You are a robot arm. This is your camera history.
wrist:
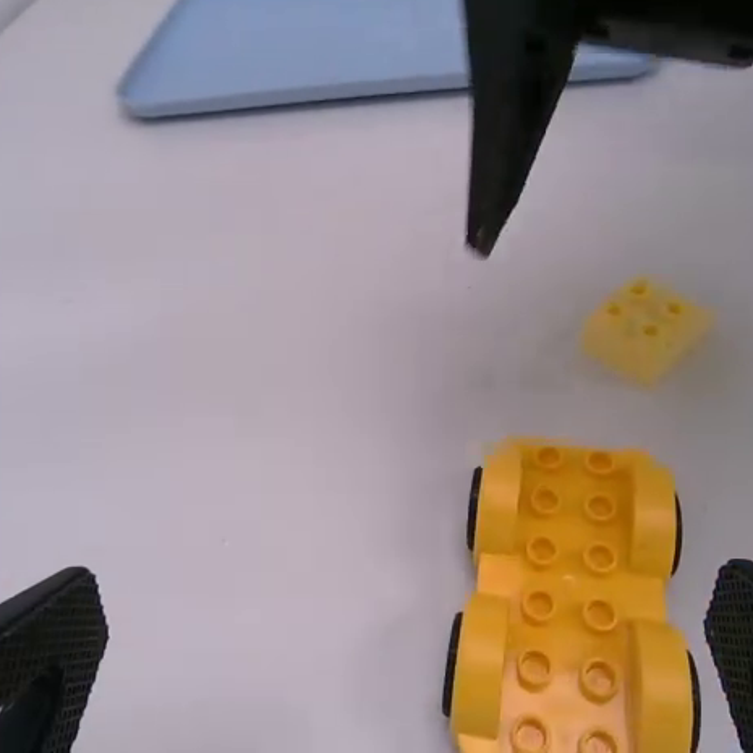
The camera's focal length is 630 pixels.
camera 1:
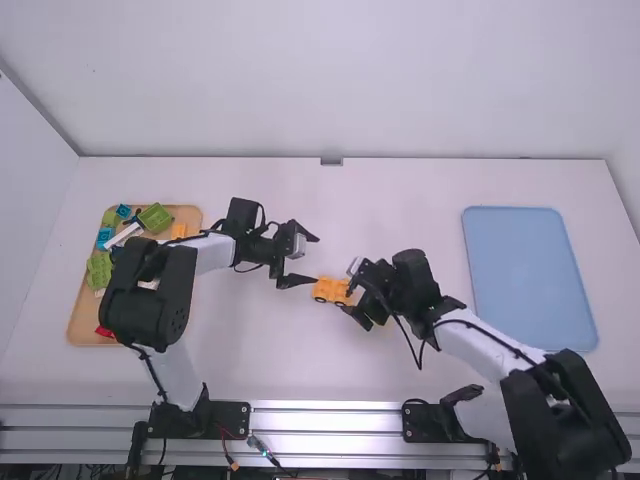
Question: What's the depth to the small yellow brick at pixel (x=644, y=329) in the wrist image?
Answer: approximately 23.9 cm

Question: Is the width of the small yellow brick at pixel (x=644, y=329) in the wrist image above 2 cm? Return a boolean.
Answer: true

